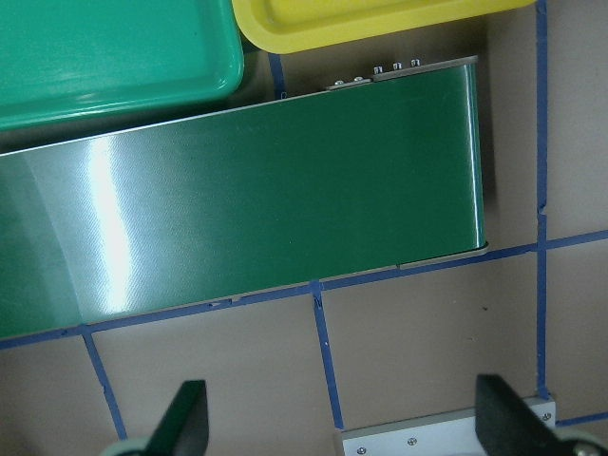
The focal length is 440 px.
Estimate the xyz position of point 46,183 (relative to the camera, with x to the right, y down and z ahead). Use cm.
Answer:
(-20.1, -3.6, 34.1)

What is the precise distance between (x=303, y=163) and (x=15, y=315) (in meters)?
0.275

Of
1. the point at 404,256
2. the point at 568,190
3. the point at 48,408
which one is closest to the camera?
the point at 404,256

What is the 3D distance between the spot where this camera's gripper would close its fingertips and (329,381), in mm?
353

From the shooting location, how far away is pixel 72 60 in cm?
37.5

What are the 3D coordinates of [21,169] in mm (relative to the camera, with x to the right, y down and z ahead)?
(-218, -46, 337)

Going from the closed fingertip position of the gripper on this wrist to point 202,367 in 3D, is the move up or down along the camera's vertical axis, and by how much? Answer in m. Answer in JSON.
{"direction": "down", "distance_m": 0.092}

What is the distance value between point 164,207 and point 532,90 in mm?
343

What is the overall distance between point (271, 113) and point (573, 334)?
1.373ft

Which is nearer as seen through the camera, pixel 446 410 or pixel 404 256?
pixel 404 256

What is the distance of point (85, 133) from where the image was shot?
0.396 meters

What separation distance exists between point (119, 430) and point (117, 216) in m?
0.289

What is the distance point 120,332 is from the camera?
18.11 inches

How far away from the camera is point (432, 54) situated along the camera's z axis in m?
0.390

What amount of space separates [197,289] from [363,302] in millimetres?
180

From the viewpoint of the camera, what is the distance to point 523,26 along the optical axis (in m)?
0.386

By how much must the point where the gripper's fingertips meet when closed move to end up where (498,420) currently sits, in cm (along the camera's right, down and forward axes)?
(4.4, -0.2, -3.2)

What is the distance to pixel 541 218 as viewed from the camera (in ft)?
1.464

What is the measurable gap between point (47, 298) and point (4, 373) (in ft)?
0.570

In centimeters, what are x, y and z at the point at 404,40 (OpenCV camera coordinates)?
(8.6, -16.5, 38.4)

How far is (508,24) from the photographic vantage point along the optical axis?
38.5cm

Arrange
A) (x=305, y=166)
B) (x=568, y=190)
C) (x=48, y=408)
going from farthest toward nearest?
(x=48, y=408), (x=568, y=190), (x=305, y=166)

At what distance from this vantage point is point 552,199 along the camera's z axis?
0.440 metres

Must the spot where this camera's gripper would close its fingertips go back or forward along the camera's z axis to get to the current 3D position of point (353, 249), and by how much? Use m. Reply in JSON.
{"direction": "forward", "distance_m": 0.208}

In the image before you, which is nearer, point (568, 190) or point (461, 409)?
point (568, 190)

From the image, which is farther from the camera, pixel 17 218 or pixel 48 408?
pixel 48 408

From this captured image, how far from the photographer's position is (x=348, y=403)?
50.6 cm
